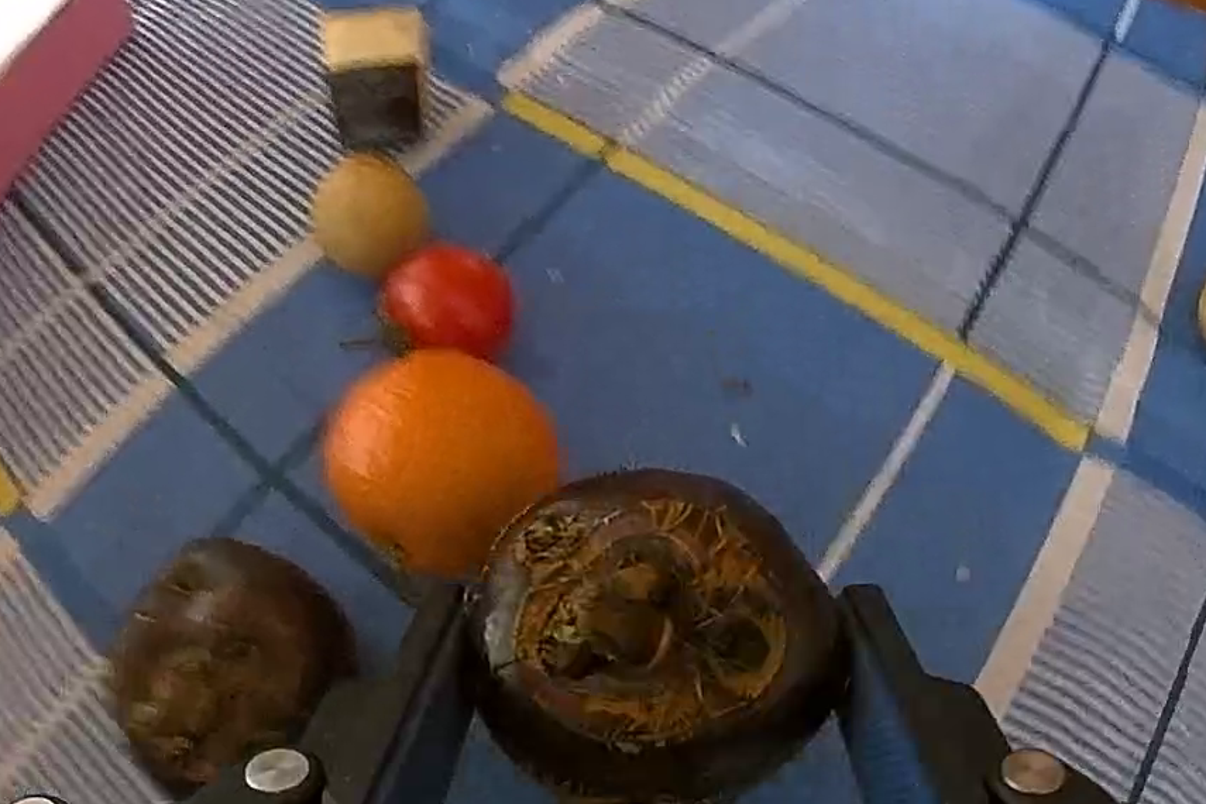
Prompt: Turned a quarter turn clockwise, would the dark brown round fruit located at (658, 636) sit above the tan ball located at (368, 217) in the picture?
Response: no

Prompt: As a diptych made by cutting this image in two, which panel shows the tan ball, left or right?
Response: left

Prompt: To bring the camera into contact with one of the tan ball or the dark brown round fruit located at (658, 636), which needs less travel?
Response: the dark brown round fruit

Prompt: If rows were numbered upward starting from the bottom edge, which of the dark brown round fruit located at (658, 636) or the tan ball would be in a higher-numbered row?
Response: the tan ball

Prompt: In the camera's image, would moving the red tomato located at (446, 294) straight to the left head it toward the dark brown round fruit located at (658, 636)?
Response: no

